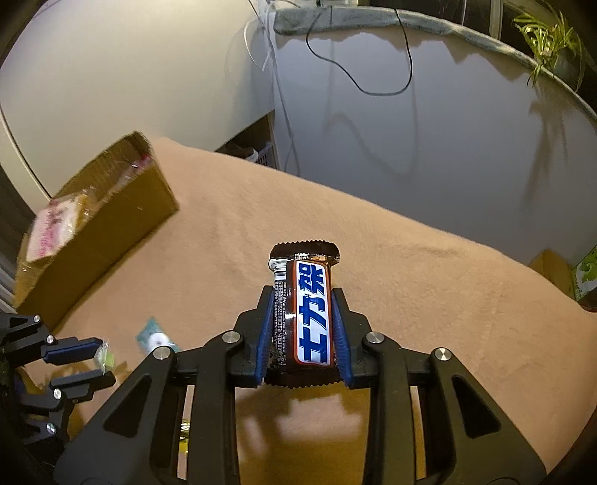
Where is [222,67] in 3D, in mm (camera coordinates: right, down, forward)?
(-177, -393, 410)

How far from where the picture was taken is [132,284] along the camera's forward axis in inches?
6.61

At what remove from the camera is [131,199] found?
0.167 m

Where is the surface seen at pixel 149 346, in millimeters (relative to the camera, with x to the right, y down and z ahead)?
(-113, 84, 132)

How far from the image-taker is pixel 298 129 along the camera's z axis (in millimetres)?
656

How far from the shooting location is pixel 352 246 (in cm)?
17.6

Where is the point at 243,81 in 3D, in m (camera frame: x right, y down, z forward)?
(-0.143, -0.395, 0.483)

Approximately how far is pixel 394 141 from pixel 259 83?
39.9 cm

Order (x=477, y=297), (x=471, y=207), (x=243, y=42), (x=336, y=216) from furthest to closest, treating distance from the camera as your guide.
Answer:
(x=471, y=207) → (x=243, y=42) → (x=336, y=216) → (x=477, y=297)

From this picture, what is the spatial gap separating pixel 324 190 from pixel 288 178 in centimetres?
4.1

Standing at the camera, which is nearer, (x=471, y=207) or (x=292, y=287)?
(x=292, y=287)

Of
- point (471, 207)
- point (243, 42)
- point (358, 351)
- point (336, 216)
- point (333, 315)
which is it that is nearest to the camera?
point (358, 351)

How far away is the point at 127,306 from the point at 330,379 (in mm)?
178

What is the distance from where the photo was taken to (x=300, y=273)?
112mm

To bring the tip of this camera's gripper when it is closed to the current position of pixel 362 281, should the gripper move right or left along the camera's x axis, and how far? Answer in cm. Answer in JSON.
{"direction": "right", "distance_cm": 4.4}

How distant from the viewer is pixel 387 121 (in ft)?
1.612

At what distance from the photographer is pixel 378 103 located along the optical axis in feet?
1.533

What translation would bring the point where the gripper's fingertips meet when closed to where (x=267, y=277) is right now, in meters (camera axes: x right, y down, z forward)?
(-0.024, -0.006, 0.037)

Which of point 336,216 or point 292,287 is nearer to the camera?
point 292,287

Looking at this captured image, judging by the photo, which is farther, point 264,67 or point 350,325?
point 264,67

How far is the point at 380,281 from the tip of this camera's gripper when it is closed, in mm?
64

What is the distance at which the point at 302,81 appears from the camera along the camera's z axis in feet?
1.705

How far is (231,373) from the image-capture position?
2.47 inches

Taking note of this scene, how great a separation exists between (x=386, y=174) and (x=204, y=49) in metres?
0.576

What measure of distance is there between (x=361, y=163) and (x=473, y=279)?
0.550 m

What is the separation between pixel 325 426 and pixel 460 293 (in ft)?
0.439

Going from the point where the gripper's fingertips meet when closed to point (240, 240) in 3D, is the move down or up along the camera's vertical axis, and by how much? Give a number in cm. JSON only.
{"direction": "up", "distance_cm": 3.3}
